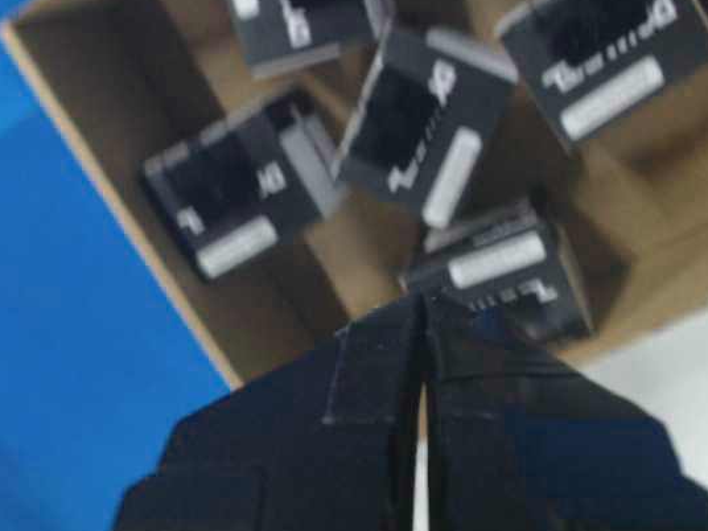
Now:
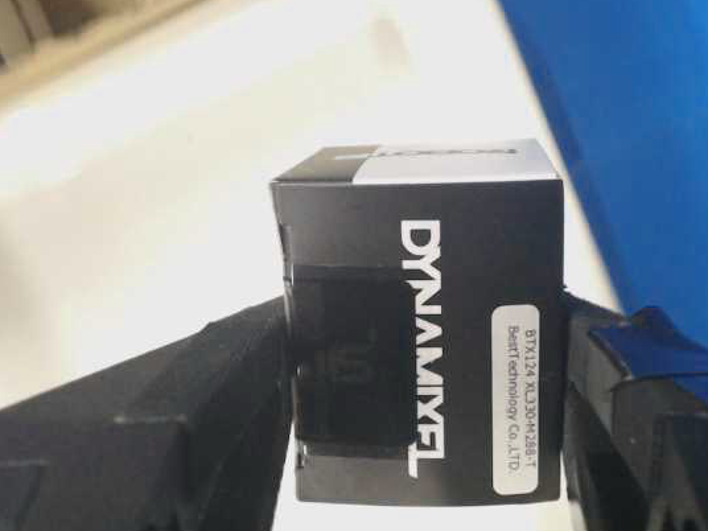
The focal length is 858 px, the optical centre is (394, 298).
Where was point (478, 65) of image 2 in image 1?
out of view
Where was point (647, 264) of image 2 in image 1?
out of view
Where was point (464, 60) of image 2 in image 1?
out of view
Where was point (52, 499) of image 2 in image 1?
on the gripper
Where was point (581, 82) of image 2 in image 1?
out of view
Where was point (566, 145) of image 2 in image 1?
out of view
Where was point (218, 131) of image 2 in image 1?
[702, 330]
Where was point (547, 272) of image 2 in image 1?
moved
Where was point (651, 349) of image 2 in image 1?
on the gripper
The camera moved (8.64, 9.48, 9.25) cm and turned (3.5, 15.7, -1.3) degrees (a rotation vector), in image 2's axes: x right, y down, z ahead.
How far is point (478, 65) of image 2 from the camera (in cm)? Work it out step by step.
Same point in image 1: out of view, so can't triangulate
Depth by eye ≈ 26.9 cm
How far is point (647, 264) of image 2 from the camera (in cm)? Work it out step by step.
Same point in image 1: out of view, so can't triangulate
Depth by eye ≈ 32.0 cm
